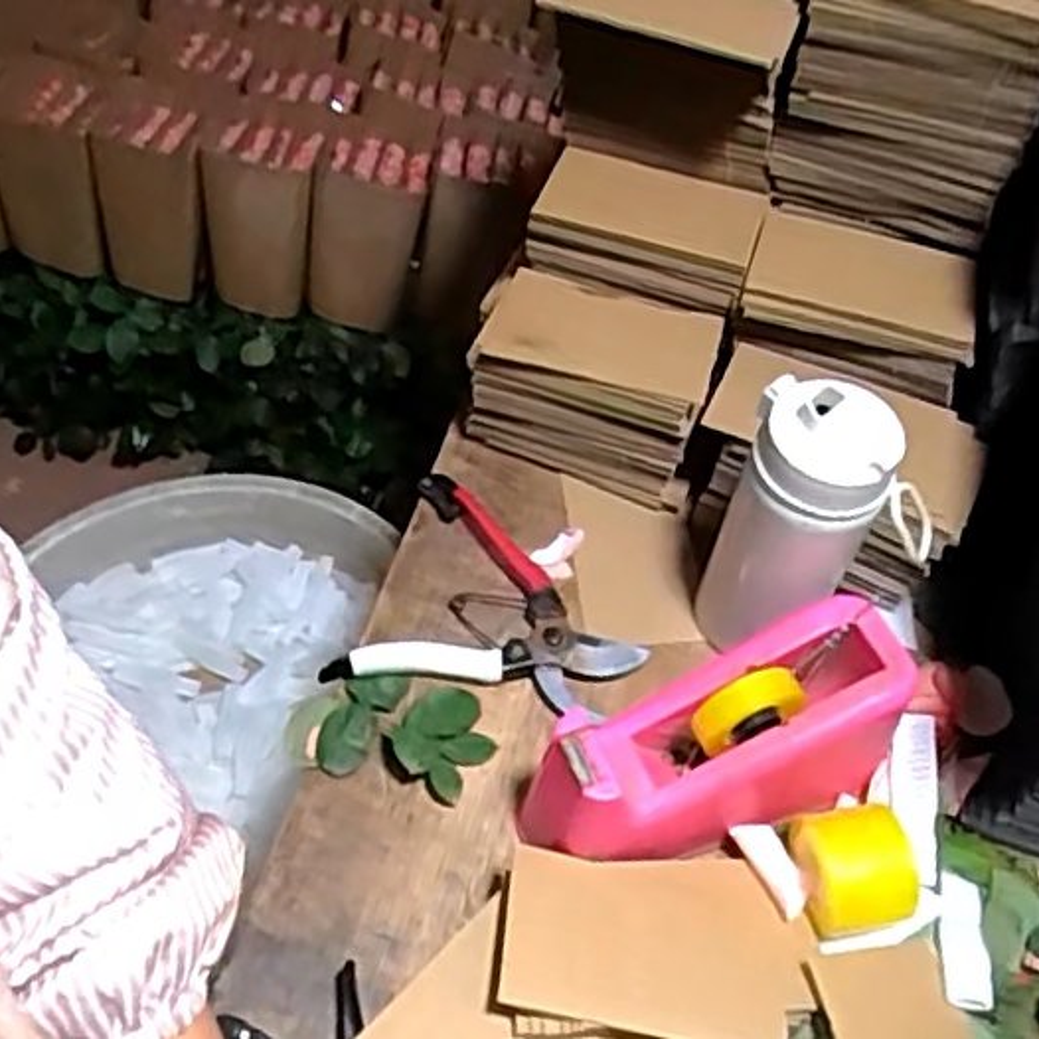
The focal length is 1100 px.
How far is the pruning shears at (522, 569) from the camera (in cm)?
66.1
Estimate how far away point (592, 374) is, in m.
0.675
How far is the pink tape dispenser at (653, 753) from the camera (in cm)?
57.6
